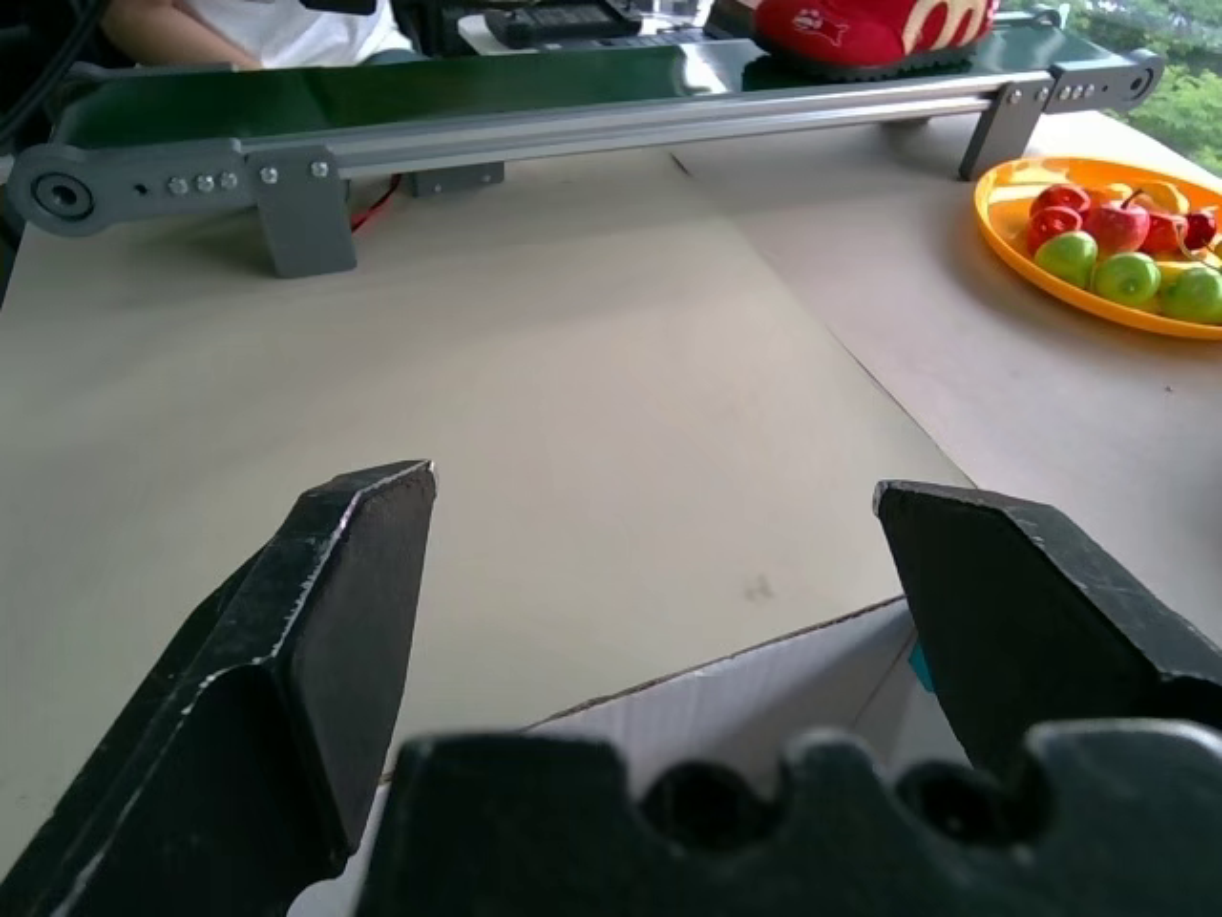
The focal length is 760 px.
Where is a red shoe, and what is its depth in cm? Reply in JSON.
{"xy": [846, 39], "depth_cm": 42.8}
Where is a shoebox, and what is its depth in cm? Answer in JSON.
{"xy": [850, 673], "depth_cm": 18.7}
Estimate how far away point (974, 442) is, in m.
0.32
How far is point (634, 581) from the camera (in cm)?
25.9
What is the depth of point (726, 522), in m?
0.28
